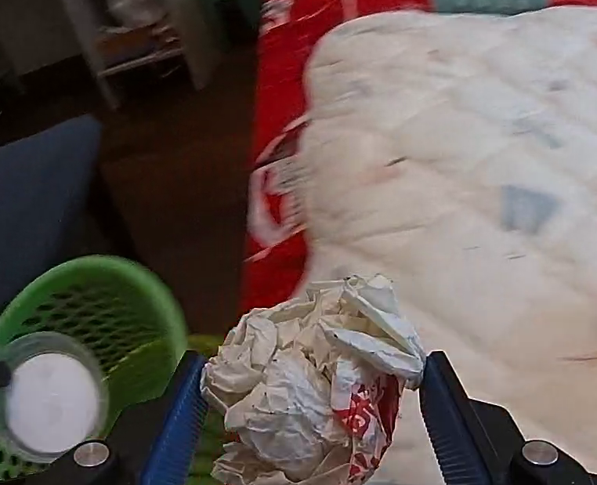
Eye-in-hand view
Q1. How far off is the spot at pixel x=23, y=308 from the spot at pixel x=128, y=134?
[A] 16 cm
[B] 31 cm
[C] 61 cm
[D] 119 cm
A1. [D] 119 cm

Q2. Say the depth of the spot at pixel x=9, y=380.
[A] 56 cm
[B] 15 cm
[C] 29 cm
A2. [C] 29 cm

Q3. what is distance of the spot at pixel x=455, y=38 to the camera
[A] 64 cm
[B] 45 cm
[C] 23 cm
[D] 32 cm
A3. [B] 45 cm

Q4. Which is more close to camera, the spot at pixel x=197, y=262 or the spot at pixel x=23, y=308?
[A] the spot at pixel x=197, y=262
[B] the spot at pixel x=23, y=308
A4. [B] the spot at pixel x=23, y=308

Q5. Need depth of the spot at pixel x=128, y=134 from the camera.
[A] 502 cm
[B] 83 cm
[C] 275 cm
[D] 151 cm
A5. [D] 151 cm

Q6. Which is farther out, the spot at pixel x=15, y=326 or the spot at pixel x=474, y=208?
[A] the spot at pixel x=474, y=208
[B] the spot at pixel x=15, y=326
A6. [B] the spot at pixel x=15, y=326

